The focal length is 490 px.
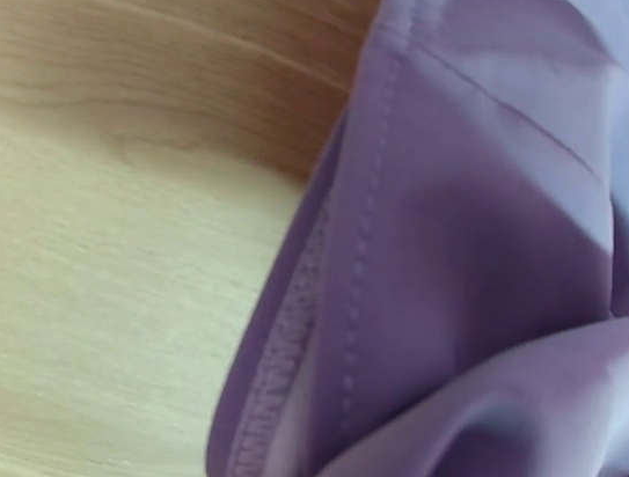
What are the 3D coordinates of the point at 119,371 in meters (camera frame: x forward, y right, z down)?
(0.156, -0.068, 0.046)

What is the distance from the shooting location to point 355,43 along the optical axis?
13.8 cm

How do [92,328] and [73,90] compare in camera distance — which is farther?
[92,328]

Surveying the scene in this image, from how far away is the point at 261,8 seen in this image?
5.08 inches

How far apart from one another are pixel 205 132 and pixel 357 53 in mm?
51

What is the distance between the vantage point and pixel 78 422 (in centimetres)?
15.9

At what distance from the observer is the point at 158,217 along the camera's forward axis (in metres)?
0.14

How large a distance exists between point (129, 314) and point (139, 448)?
0.199ft

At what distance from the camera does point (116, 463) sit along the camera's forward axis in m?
0.17

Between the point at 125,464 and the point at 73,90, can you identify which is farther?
the point at 125,464

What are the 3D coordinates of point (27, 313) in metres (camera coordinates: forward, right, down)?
(0.141, -0.097, 0.024)

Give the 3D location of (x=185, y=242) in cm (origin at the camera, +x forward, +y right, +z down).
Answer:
(14.7, -3.9, 0.1)

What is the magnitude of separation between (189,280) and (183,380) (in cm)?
3.9

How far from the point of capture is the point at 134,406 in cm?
16.2

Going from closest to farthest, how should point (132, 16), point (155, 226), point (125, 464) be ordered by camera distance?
point (132, 16) < point (155, 226) < point (125, 464)

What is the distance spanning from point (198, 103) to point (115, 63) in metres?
0.03

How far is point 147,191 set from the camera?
0.14 m

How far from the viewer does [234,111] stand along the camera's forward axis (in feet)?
0.45

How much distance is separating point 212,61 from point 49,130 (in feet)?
0.17

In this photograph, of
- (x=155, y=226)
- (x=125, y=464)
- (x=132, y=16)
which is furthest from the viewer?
(x=125, y=464)

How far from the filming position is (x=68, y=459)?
16.3cm

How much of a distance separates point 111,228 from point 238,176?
4.2 centimetres

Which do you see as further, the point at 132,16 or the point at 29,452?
the point at 29,452
